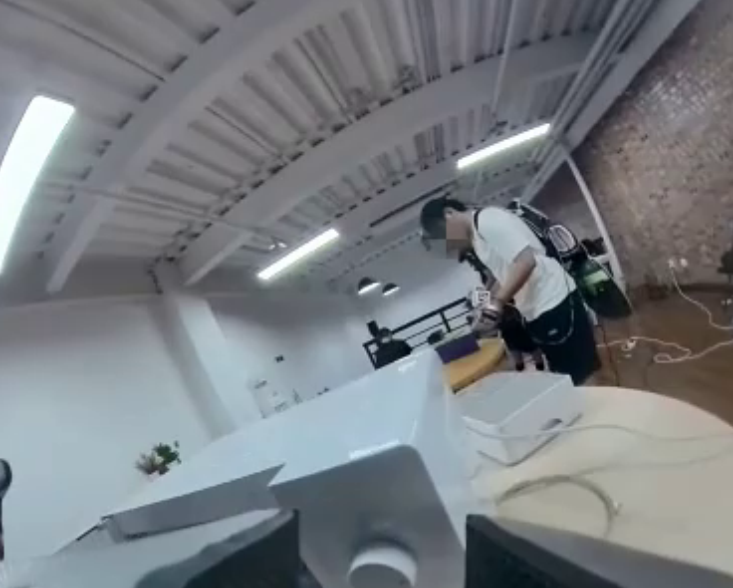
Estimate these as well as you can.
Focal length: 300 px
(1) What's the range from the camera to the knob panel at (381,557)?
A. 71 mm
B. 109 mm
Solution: B
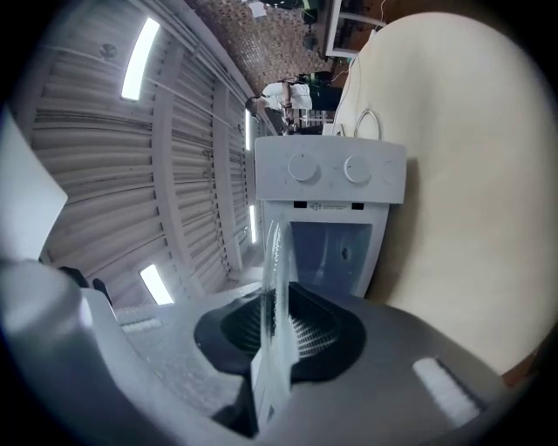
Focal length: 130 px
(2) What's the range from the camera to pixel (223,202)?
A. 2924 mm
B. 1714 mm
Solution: A
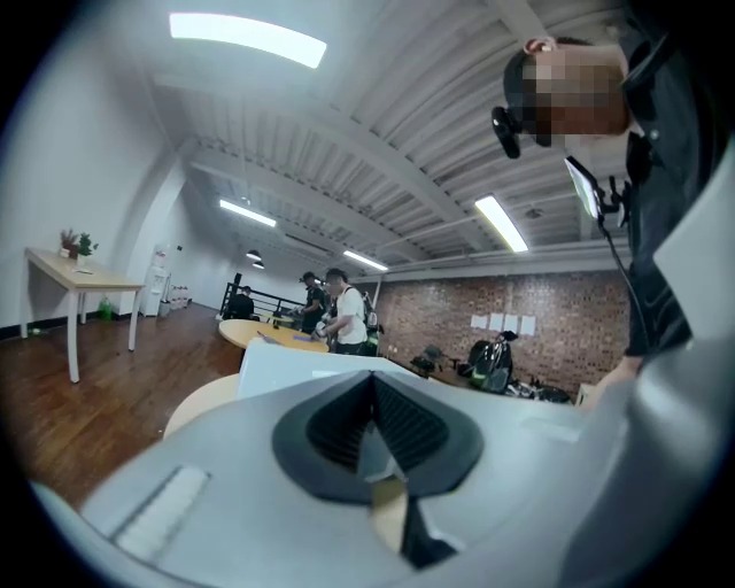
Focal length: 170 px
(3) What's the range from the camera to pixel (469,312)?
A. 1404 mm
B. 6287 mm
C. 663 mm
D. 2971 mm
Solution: D
